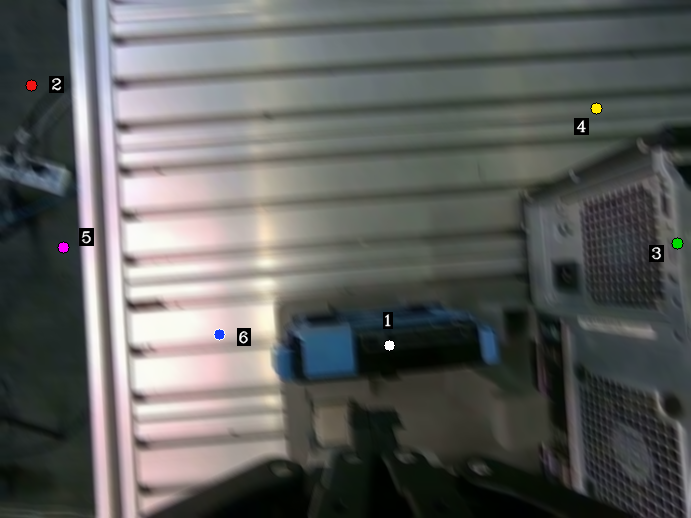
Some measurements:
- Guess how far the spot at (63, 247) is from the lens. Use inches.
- 46.9 inches
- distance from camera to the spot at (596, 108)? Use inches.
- 15.4 inches
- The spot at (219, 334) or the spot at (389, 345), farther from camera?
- The spot at (219, 334)
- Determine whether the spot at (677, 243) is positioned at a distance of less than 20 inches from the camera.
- Yes
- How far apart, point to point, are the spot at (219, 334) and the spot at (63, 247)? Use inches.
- 42.0 inches
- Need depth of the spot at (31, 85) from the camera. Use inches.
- 47.9 inches
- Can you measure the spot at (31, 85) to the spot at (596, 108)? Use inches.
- 56.9 inches
